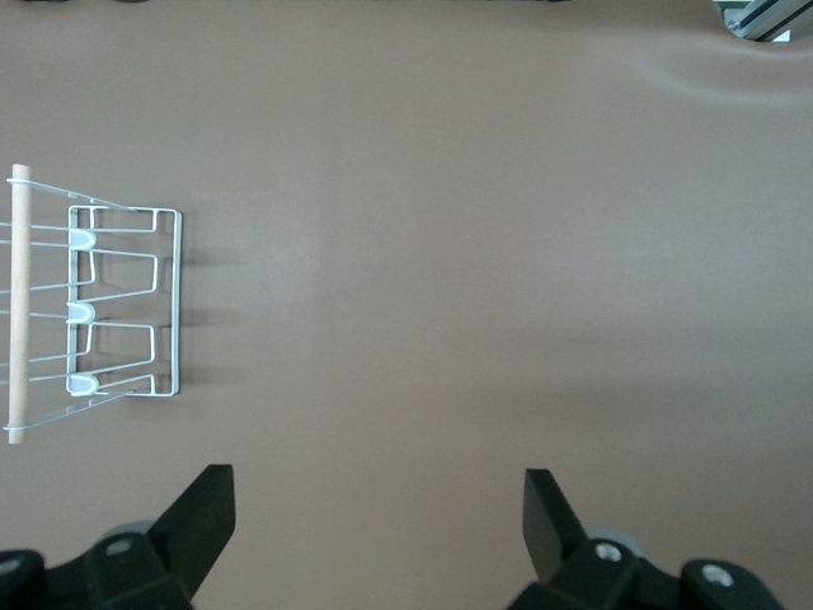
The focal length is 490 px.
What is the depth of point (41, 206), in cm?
59.1
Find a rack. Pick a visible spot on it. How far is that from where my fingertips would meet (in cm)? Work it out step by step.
Where the fingertips would meet: pixel (379, 496), depth ~ 16.4 cm
Rack: pixel (114, 298), depth ~ 59.8 cm
Ahead = object depth - fingertip depth = 59.8 - 16.4 = 43.4 cm
Right of the fingertips ~ -35.1 cm
Down from the fingertips ~ -7.7 cm
Distance = sqrt(ahead**2 + right**2 + down**2) = sqrt(43.4**2 + (-35.1)**2 + (-7.7)**2) = 56.3 cm
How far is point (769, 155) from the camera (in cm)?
59.3
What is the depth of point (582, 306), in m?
0.603
